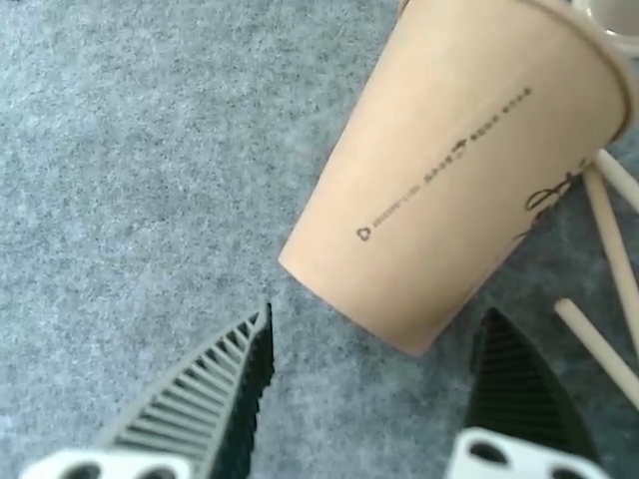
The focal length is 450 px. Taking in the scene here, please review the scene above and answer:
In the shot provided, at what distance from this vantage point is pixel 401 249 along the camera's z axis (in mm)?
108

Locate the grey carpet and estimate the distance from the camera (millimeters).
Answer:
(131, 150), 200 millimeters

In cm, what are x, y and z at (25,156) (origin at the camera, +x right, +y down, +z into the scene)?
(-13.8, -4.0, 21.3)

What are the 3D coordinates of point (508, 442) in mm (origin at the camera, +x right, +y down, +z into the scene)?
(33, 34, 77)

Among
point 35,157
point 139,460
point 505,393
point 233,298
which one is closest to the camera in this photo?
point 139,460

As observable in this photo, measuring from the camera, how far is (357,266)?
112 millimetres

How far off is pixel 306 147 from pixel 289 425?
0.342 ft

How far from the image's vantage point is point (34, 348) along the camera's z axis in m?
0.187

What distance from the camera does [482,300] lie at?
0.150 m

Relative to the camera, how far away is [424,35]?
0.342 ft

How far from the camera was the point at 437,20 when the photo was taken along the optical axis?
102 millimetres

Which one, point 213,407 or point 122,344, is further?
point 122,344

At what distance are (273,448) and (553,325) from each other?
0.101 m

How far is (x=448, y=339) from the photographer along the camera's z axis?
150 millimetres

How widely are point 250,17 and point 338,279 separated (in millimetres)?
146

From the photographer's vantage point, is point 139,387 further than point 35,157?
No

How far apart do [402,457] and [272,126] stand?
13.2 centimetres

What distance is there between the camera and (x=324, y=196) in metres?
0.119
